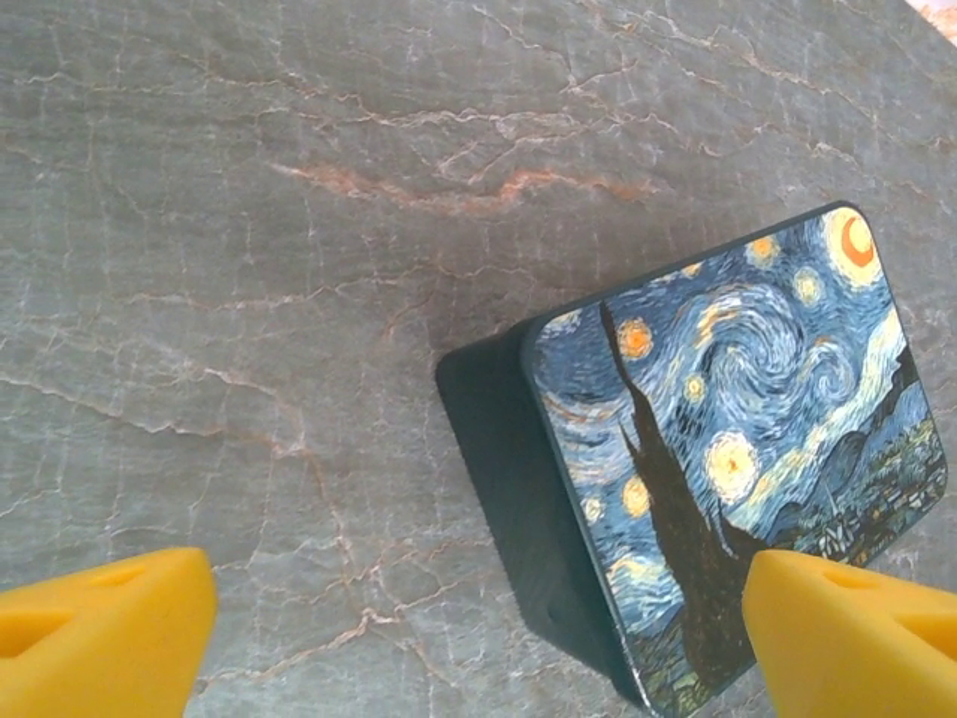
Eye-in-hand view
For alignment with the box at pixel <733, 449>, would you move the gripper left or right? right
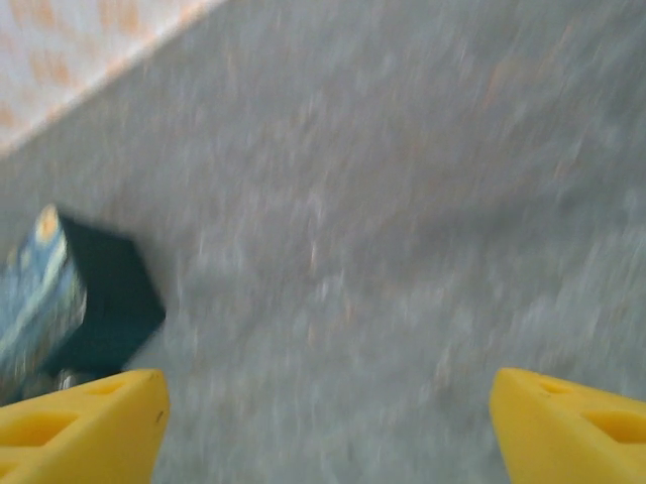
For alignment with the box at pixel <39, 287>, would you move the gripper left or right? left
